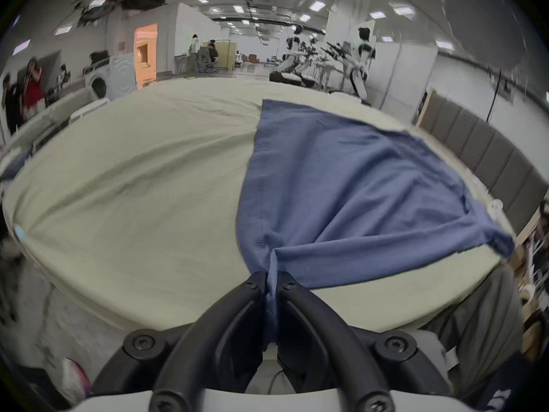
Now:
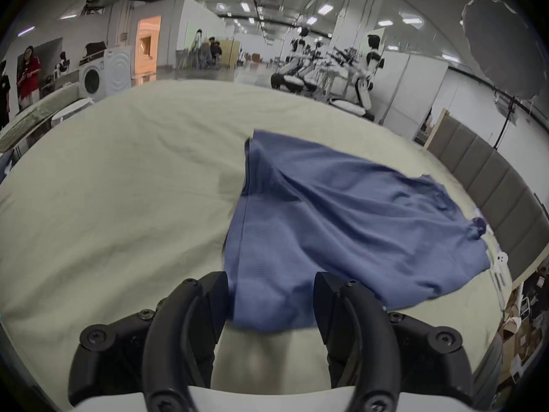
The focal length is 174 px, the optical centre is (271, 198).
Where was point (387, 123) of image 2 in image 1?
[383, 110]
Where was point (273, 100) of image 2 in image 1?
[275, 89]
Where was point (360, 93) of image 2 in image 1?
[355, 83]
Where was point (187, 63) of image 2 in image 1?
[186, 68]
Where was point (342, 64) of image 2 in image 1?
[336, 58]
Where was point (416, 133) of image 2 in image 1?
[413, 117]
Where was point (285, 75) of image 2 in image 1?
[282, 72]
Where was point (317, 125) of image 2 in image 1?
[311, 101]
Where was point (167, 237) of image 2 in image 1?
[217, 136]
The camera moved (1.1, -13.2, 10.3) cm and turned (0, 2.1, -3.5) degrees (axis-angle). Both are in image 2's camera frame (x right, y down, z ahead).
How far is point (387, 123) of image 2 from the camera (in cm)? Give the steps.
Same point in image 1: (383, 110)
Lens distortion: too large to triangulate
Estimated depth ≈ 271.4 cm
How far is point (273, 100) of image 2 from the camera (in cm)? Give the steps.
Same point in image 1: (275, 89)
Lens distortion: too large to triangulate
Estimated depth ≈ 59.5 cm
